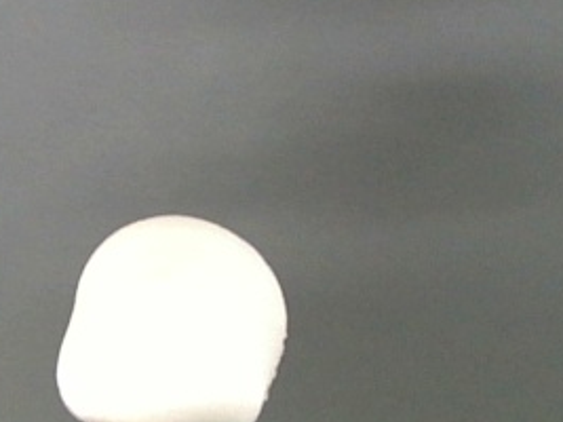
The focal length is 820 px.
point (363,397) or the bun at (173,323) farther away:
point (363,397)
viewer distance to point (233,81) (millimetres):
374
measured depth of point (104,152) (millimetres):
383
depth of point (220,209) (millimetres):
403
